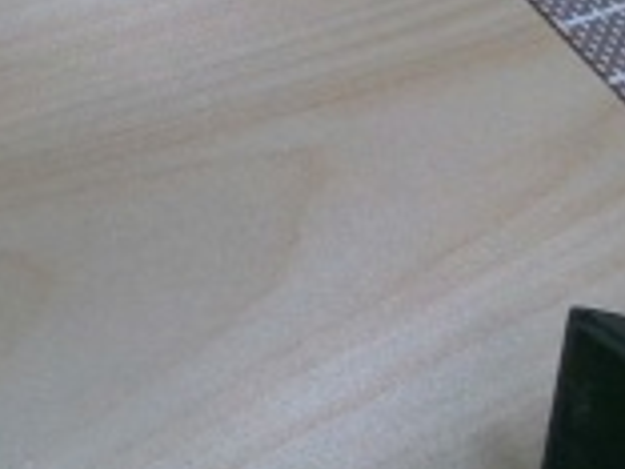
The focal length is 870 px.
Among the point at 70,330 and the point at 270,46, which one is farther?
the point at 270,46

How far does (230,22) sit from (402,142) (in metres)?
0.034

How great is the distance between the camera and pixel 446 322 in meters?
0.119

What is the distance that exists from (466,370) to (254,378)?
1.07 inches

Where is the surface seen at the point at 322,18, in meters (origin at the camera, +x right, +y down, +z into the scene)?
(0.001, -0.035, 0.147)

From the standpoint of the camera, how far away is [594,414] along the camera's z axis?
8.5cm

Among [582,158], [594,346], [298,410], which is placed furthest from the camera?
[582,158]

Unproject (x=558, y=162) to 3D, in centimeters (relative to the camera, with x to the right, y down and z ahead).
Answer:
(3.5, -1.0, 13.7)

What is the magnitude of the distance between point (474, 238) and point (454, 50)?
3.6 cm

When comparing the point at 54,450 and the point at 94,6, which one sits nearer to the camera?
the point at 54,450

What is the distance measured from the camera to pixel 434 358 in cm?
11.5

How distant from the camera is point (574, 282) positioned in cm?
12.6

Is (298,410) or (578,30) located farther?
(578,30)

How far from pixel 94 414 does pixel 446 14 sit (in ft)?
0.292

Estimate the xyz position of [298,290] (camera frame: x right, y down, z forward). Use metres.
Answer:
(-0.002, 0.008, 0.117)

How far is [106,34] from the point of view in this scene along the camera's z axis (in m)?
0.137

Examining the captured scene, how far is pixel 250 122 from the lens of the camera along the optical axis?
0.132 m

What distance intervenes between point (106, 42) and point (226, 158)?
29 millimetres

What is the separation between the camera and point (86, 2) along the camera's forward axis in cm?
14.1

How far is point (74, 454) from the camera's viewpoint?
9.9 cm

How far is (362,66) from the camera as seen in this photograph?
142 mm

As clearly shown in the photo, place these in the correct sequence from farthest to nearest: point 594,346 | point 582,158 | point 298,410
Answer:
point 582,158, point 298,410, point 594,346
